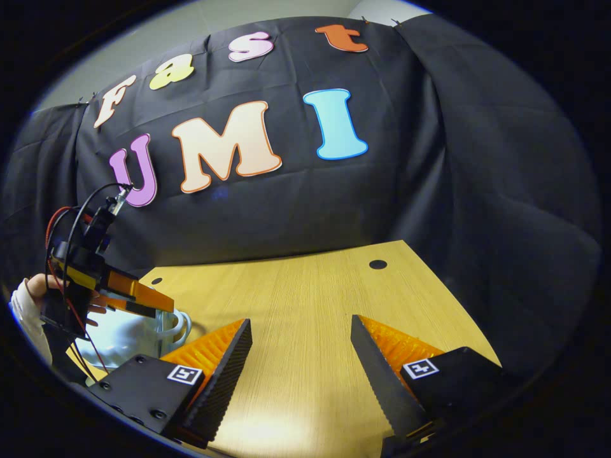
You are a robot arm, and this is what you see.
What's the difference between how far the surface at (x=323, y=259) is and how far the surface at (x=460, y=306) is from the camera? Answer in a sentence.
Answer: Taking the surface at (x=460, y=306) as the reference, the surface at (x=323, y=259) is farther away by 32.2 cm.
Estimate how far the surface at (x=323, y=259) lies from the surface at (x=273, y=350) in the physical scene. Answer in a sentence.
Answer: The segment joining the surface at (x=273, y=350) and the surface at (x=323, y=259) has a length of 37.7 cm.
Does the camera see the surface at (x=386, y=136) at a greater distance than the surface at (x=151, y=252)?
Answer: No
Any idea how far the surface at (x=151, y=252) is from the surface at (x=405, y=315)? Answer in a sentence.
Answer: The straight-line distance between the surface at (x=151, y=252) and the surface at (x=405, y=315) is 93.9 cm.
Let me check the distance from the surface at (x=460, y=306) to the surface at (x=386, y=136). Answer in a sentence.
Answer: The direct distance between the surface at (x=460, y=306) and the surface at (x=386, y=136) works out to 59.9 cm.
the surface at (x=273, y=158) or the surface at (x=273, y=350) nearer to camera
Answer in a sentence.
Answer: Comparing the surface at (x=273, y=158) and the surface at (x=273, y=350), the smaller distance from the camera belongs to the surface at (x=273, y=350).
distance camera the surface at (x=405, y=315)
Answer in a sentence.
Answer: In this image, the depth of the surface at (x=405, y=315) is roughly 36.2 cm.
